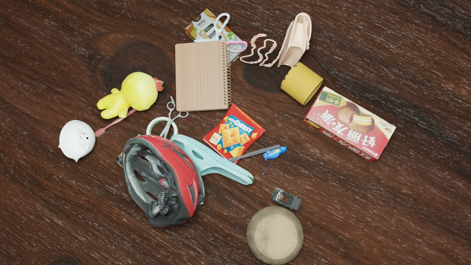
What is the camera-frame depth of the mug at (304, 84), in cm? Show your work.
Edges: (287, 72), (315, 93)
True span across the line of sight ≈ 10.3 cm
Span in pixels = √((315 − 287)² + (93 − 72)²) = 35 px
Focal length ≈ 340 px
Distance from the camera = focal length × true span / span in pixels = 340 × 10.3 / 35 = 100.1 cm
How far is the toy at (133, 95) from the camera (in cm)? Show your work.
Edges: (106, 119), (154, 78)
True span across the line of sight ≈ 19.4 cm
Span in pixels = √((154 − 106)² + (119 − 78)²) = 63 px
Distance from the camera = focal length × true span / span in pixels = 340 × 19.4 / 63 = 104.7 cm
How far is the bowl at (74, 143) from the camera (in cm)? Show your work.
Edges: (89, 126), (62, 153)
True span across the line of sight ≈ 11.5 cm
Span in pixels = √((89 − 62)² + (153 − 126)²) = 38 px
Distance from the camera = focal length × true span / span in pixels = 340 × 11.5 / 38 = 102.9 cm
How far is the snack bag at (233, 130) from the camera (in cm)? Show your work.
Edges: (249, 116), (218, 153)
True span across the line of sight ≈ 14.6 cm
Span in pixels = √((249 − 218)² + (153 − 116)²) = 48 px
Distance from the camera = focal length × true span / span in pixels = 340 × 14.6 / 48 = 103.4 cm
